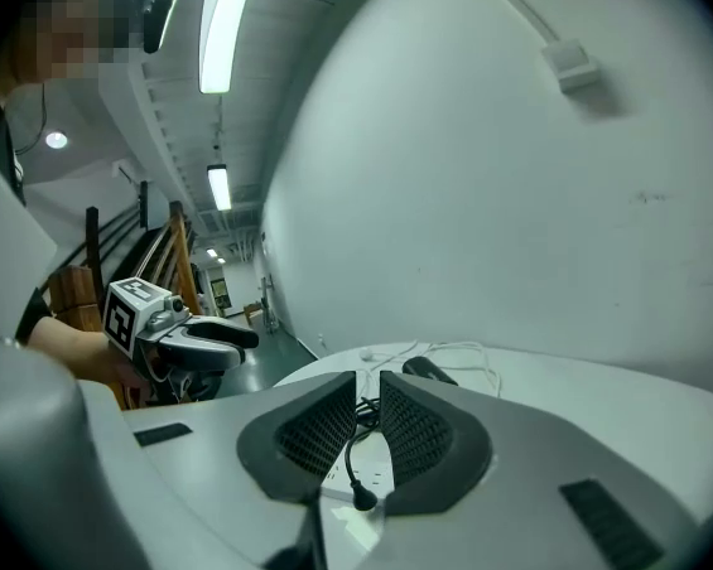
what is distance of the spot at x=276, y=238 to the camera
Answer in feet. Digits only. 7.4
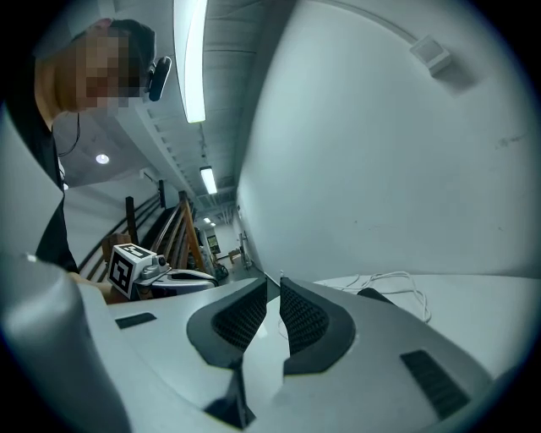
what is distance of the spot at x=385, y=220 to the camera
Answer in feet. Digits only. 1.2
